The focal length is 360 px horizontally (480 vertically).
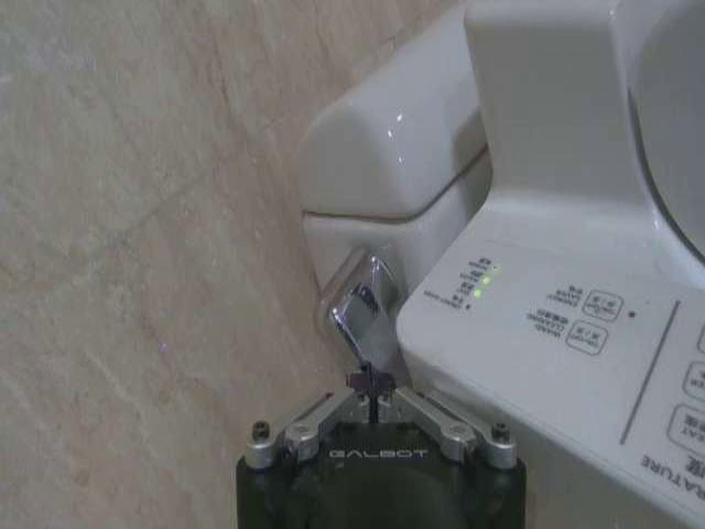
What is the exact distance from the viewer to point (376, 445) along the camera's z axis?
133 millimetres

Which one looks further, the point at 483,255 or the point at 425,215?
the point at 425,215

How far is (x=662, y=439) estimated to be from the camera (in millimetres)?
126

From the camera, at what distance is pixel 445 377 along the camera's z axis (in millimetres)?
180

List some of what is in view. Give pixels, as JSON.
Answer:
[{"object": "chrome flush lever", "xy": [361, 311]}]

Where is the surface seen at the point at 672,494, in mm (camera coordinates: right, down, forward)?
(104, 53, 115)

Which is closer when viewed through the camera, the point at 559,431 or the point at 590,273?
the point at 559,431

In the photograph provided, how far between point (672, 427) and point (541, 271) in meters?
0.080

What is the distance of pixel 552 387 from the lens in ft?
0.501

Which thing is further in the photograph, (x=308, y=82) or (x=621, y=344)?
(x=308, y=82)

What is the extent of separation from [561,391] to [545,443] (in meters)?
0.018

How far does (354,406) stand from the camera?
0.161 metres

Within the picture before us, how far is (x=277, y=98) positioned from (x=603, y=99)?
0.380m

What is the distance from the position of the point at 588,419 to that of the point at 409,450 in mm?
73

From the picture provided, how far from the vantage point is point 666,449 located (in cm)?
12.4

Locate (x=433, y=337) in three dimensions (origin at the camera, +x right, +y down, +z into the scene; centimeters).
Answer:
(4.3, 2.6, 19.2)

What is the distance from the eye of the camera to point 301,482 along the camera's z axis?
0.118 metres

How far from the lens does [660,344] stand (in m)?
0.147
